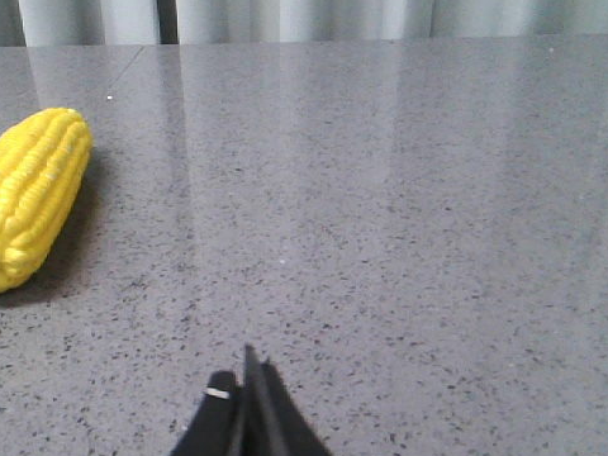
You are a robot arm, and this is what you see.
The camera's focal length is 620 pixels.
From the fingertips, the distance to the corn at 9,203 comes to 17.7 cm.
